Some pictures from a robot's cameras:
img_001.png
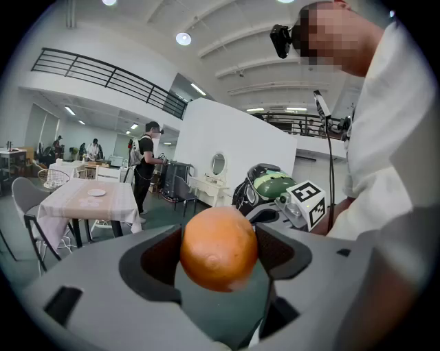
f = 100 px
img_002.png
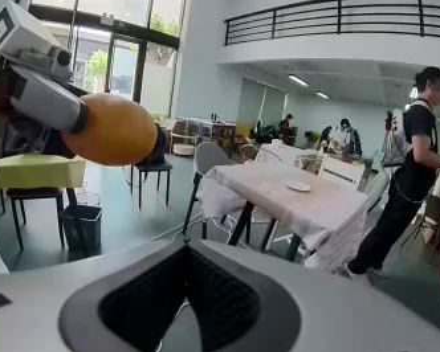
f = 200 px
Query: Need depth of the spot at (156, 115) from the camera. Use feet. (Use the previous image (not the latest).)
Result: about 9.8 feet
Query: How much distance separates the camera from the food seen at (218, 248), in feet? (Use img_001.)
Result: about 0.2 feet
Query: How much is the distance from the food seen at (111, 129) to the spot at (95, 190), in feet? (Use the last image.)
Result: about 7.6 feet
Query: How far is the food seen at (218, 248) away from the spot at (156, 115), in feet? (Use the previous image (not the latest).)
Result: about 13.9 feet
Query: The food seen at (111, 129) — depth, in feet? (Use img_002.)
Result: about 0.4 feet
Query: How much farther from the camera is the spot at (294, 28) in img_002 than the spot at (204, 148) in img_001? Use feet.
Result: 1.6 feet
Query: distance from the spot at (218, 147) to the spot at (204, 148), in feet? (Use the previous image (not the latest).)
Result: about 1.7 feet
